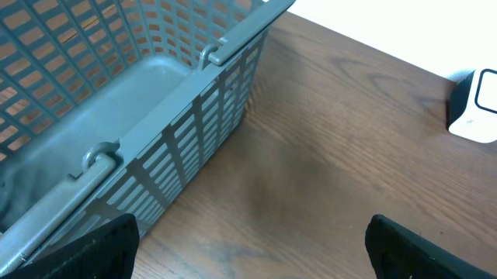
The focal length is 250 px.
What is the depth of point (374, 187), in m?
0.440
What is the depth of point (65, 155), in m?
0.397
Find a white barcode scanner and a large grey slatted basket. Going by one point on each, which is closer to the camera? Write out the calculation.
White barcode scanner: pixel (474, 97), depth ≈ 46.6 cm
Large grey slatted basket: pixel (145, 123), depth ≈ 15.9 cm
Comparison: 15.9 < 46.6
Closer to the camera: large grey slatted basket
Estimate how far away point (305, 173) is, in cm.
44.2
